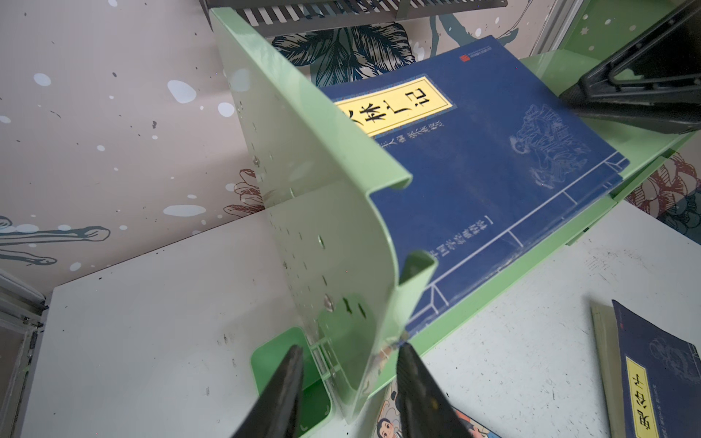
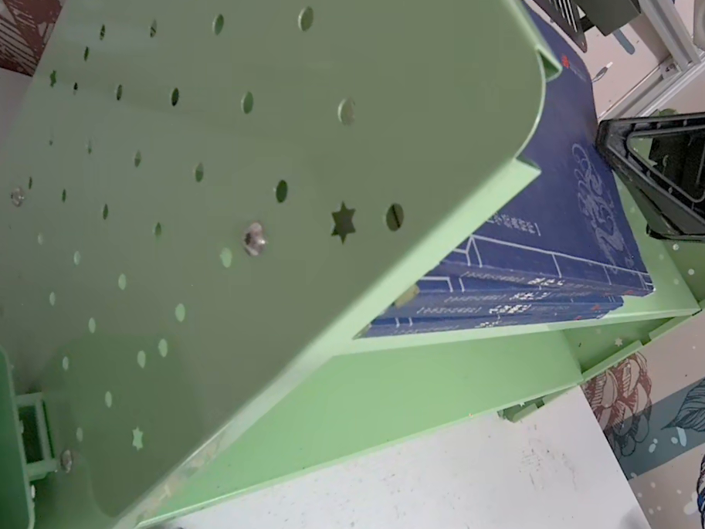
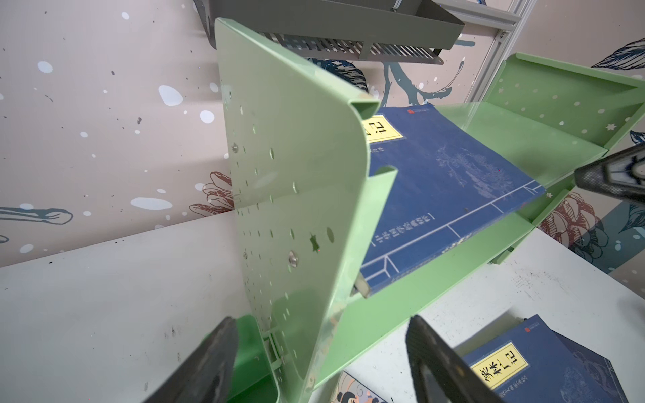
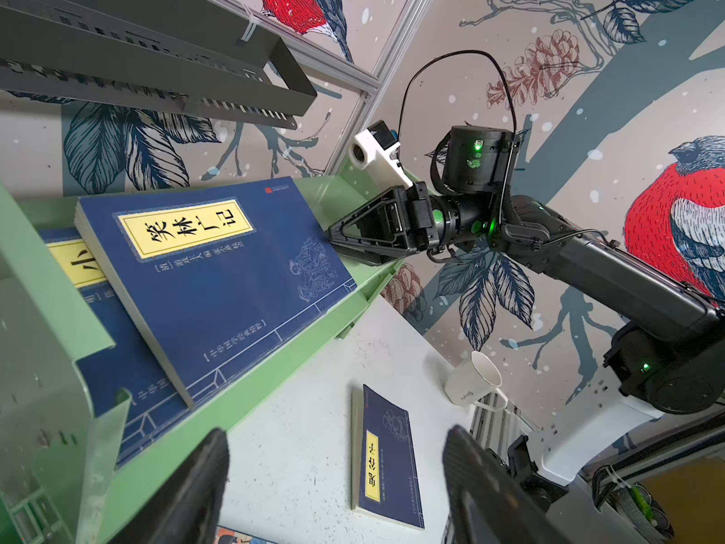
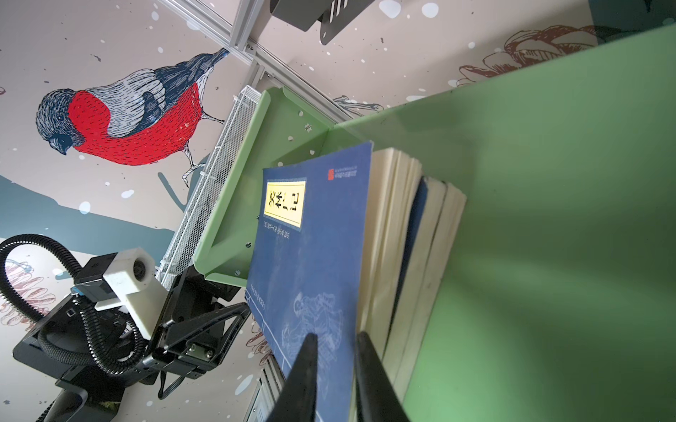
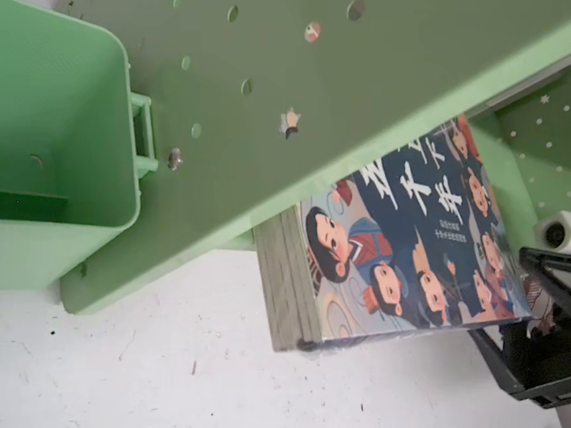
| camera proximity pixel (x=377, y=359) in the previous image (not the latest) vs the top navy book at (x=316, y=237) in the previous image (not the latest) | Pixel (x=377, y=359) in the previous image (not the latest) |
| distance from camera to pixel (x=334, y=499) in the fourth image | 45.5 centimetres |
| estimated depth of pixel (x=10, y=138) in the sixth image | 23.9 centimetres |
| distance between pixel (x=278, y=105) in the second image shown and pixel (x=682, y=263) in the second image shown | 50.2 centimetres |
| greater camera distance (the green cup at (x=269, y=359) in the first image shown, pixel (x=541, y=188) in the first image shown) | The green cup at (x=269, y=359) in the first image shown |
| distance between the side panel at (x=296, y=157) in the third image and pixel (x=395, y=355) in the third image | 37.2 centimetres |
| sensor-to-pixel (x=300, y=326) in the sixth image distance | 16.2 centimetres |
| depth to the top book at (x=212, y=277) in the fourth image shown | 20.3 centimetres |
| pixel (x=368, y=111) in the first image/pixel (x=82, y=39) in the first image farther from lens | Pixel (x=82, y=39) in the first image |
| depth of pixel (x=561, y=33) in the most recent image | 9.1 centimetres |
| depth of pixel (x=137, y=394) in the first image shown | 32.4 centimetres |
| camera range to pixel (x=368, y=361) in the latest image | 42.8 centimetres |
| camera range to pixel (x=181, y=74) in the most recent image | 18.4 centimetres |
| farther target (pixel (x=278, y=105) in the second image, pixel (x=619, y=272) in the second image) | Pixel (x=619, y=272) in the second image |
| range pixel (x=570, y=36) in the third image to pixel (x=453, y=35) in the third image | 43.7 centimetres |
